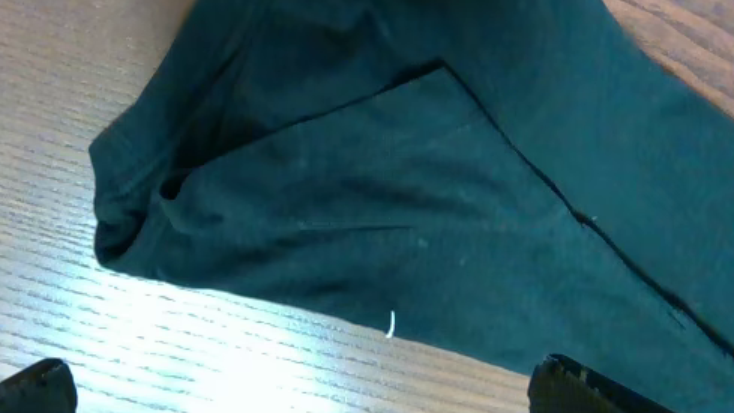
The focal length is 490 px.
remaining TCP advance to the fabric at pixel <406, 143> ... 12.7 cm
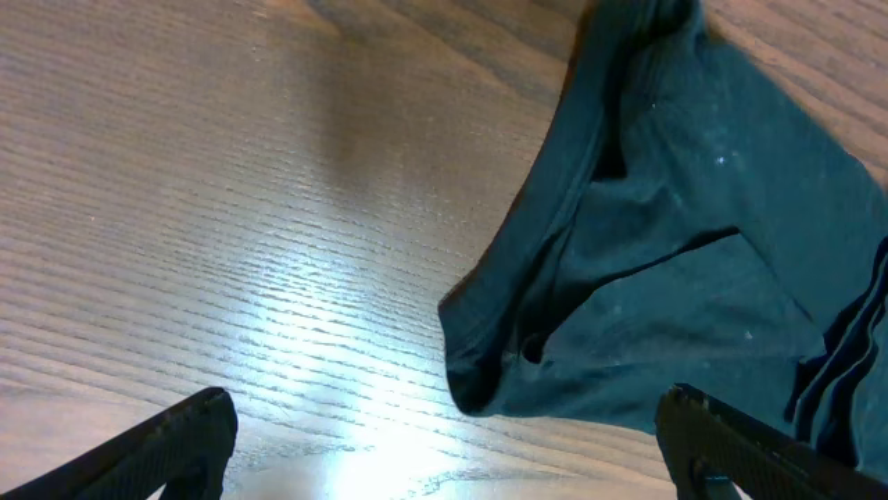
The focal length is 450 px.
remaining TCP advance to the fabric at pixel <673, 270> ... 12.7 cm
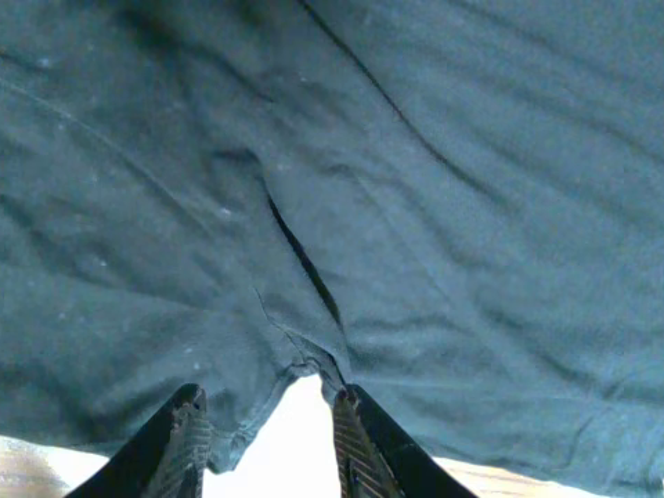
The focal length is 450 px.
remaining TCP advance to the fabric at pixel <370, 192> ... 13.4 cm
